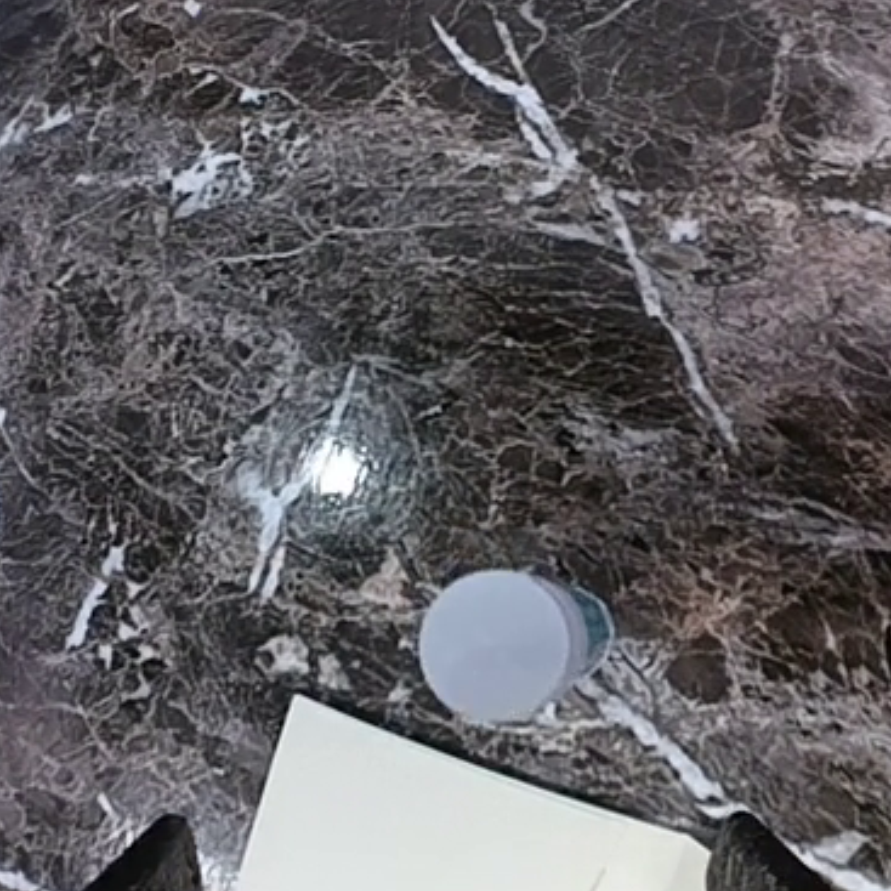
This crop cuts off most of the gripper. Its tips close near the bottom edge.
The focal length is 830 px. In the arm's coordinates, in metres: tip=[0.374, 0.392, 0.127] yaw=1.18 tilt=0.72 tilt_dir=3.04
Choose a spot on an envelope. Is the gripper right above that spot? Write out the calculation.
Envelope: at (416, 884)
Where the gripper would land: (563, 747)
Gap right in the image ≈ -0.038 m
Gap up in the image ≈ -0.038 m
Image right, in the arm's axes = (cos(yaw), sin(yaw)) = (cos(1.18), sin(1.18)) = (0.381, 0.925)
Image up, in the arm's axes = (-sin(yaw), cos(yaw)) = (-0.925, 0.381)
Move = gap right × image right + gap up × image up = -0.038 × (0.381, 0.925) + (-0.038) × (-0.925, 0.381) = (0.021, -0.050) m
New position = tip + move = (0.374, 0.392) + (0.021, -0.050) = (0.395, 0.342) m
Distance to move = √(0.021² + (-0.050)²) = 0.054 m
Lined up (within 0.02 m)? 0.054 ≥ 0.02, so no
